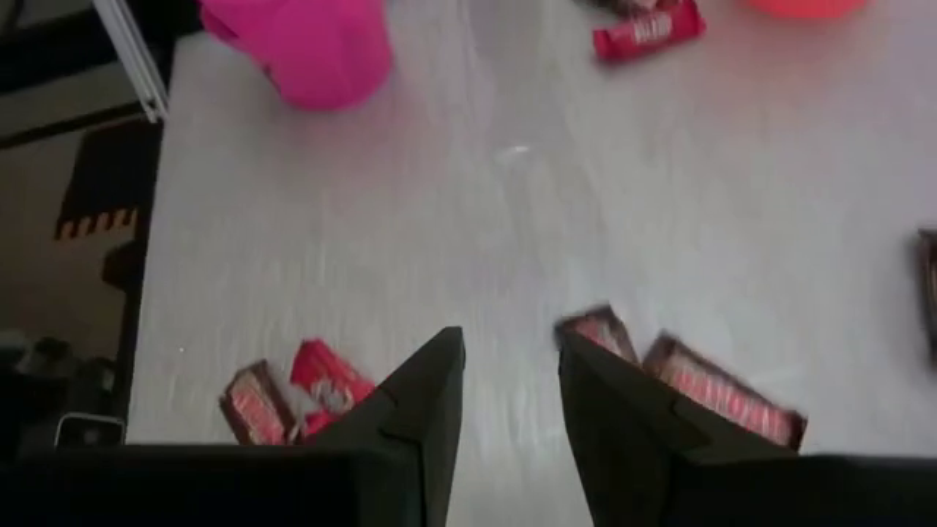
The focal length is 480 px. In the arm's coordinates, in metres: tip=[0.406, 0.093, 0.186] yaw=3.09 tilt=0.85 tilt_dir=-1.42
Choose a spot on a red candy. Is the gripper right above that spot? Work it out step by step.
Red candy: pixel (643, 34)
Where the gripper would land: (559, 441)
Error right in the image ≈ 0.092 m
Error up in the image ≈ 0.308 m
Image right, in the arm's axes = (cos(yaw), sin(yaw)) = (cos(3.09), sin(3.09)) = (-0.999, 0.052)
Image up, in the arm's axes = (-sin(yaw), cos(yaw)) = (-0.052, -0.999)
Move = error right × image right + error up × image up = 0.092 × (-0.999, 0.052) + 0.308 × (-0.052, -0.999) = (-0.108, -0.303) m
Target = tip + move = (0.406, 0.093) + (-0.108, -0.303) = (0.298, -0.210) m
Distance to move = √((-0.108)² + (-0.303)²) = 0.322 m
Lined up (within 0.02 m)? 0.322 ≥ 0.02, so no
